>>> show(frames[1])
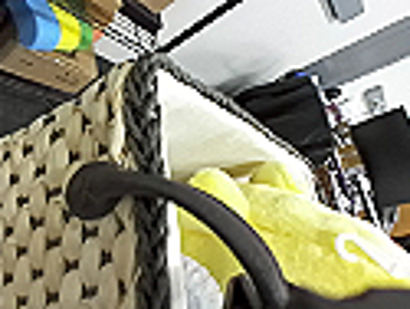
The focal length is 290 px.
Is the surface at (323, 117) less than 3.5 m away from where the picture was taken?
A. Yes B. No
A
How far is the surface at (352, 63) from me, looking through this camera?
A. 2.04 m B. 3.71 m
A
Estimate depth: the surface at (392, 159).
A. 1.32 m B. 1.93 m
B
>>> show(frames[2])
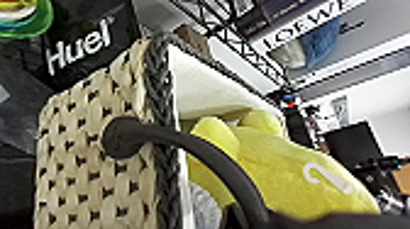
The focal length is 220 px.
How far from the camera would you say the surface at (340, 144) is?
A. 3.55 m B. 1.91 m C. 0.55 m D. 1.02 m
B
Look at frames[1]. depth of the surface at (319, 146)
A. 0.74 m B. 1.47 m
B
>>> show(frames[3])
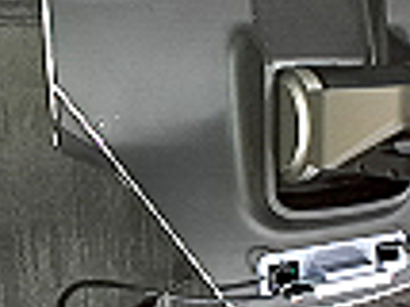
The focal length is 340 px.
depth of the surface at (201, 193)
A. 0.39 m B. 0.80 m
A
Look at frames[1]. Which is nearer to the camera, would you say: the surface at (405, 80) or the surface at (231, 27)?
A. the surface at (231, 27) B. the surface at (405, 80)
A
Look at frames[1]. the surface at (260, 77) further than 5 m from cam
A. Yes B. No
B
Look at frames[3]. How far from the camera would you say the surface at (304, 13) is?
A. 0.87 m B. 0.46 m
B
